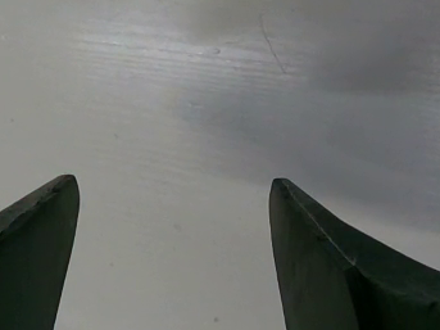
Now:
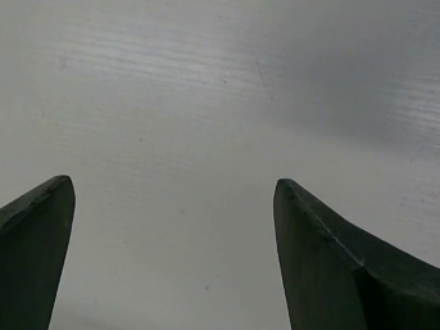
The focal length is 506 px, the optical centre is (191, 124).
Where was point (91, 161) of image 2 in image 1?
[62, 164]
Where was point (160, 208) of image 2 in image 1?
[151, 223]
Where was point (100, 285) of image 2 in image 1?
[90, 314]
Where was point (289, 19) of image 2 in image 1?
out of view
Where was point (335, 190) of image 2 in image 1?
[379, 199]
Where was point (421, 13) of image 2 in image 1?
out of view
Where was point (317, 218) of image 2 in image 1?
on the gripper
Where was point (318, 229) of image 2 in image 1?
on the gripper
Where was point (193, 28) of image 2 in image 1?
out of view
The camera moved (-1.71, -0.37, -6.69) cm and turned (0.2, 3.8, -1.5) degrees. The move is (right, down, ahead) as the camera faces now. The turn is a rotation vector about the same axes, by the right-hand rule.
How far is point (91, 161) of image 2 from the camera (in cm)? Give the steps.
Match in image 1: (62, 164)
Lens distortion: small
With the camera's turn undone = (62, 164) rotated by (-0.2, -3.8, 1.5) degrees = (24, 163)
Parallax in x = 24 - 91 = -67 px
Pixels from centre = 24 - 191 = -167 px
Depth = (focal length * move right - pixels from centre * move ahead) / parallax = (506 * (-1.71) - (-167) * (-6.69)) / (-67) = (-865.26 - 1117.23) / (-67) = -1982.49 / (-67) = 29.6 cm
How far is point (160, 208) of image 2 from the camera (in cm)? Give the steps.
Match in image 1: (151, 223)
Lens distortion: small
With the camera's turn undone = (151, 223) rotated by (-0.2, -3.8, 1.5) degrees = (114, 224)
Parallax in x = 114 - 160 = -46 px
Pixels from centre = 114 - 191 = -77 px
Depth = (focal length * move right - pixels from centre * move ahead) / parallax = (506 * (-1.71) - (-77) * (-6.69)) / (-46) = (-865.26 - 515.13) / (-46) = -1380.39 / (-46) = 30.0 cm
